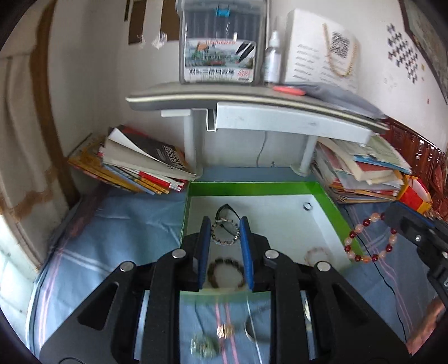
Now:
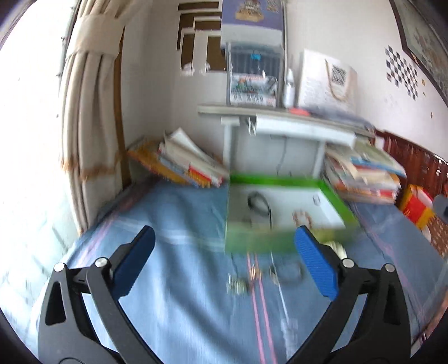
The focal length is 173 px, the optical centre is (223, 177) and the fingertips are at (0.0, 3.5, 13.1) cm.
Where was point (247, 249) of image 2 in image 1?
[216, 296]
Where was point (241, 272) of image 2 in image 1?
[208, 328]
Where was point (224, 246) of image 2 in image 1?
[184, 293]
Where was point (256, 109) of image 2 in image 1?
[218, 94]
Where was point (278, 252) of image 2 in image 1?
[255, 298]
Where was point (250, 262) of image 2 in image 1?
[220, 314]
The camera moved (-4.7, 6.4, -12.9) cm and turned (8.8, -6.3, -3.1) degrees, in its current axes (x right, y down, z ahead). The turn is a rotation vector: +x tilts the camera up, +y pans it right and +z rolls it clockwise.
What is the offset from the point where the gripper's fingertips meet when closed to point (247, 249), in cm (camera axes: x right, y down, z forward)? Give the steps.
Same point in image 1: (216, 296)
Lens distortion: too large to triangulate
Estimated depth ≈ 29.2 cm
Right of the camera ≈ 4.4 cm
Down from the camera ≈ 12.9 cm
Offset = (right, down, depth) − fingertips = (4.4, 12.9, 29.2) − (0.0, 3.5, 13.1) = (4.4, 9.4, 16.1) cm
If I closed now, would that point be between the fingertips? no
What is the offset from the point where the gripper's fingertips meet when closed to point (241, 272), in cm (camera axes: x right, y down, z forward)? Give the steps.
Same point in image 1: (208, 328)
Lens distortion: too large to triangulate
Estimated depth ≈ 26.6 cm
Right of the camera ≈ 3.0 cm
Down from the camera ≈ 16.3 cm
Offset = (right, down, depth) − fingertips = (3.0, 16.3, 26.6) − (0.0, 3.5, 13.1) = (3.0, 12.8, 13.5) cm
If I closed now, would that point be between the fingertips? no
